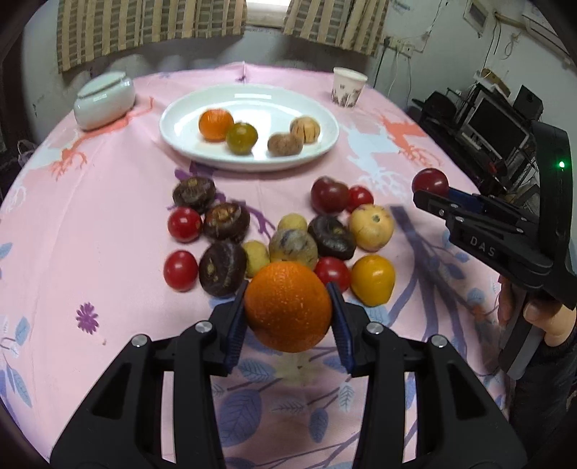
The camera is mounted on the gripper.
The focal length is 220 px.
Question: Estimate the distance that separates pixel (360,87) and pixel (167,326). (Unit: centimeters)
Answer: roughly 48.3 cm

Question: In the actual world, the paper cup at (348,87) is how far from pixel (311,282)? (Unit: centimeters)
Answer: roughly 41.8 cm

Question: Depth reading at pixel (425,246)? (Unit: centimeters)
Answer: roughly 22.7 cm

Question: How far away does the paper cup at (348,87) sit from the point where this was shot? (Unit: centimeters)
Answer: roughly 36.1 cm

